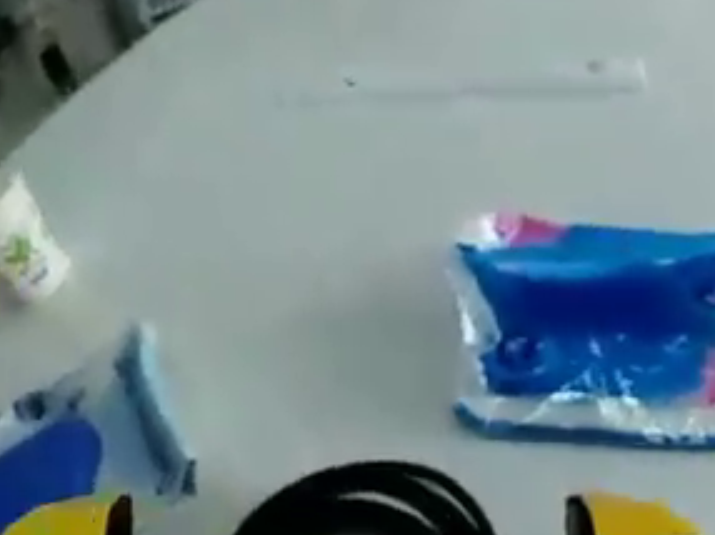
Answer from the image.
How big is the depth gap between the thin pale strip near (486, 78) and the cup near (21, 238), in inches?
=> 3.3 inches
How far is the point at (271, 196) from where the picture was taken, in inches?
=> 13.3 inches
camera to the blue tissue pack near (621, 331) distance pls
(in inches)
=> 7.4 inches
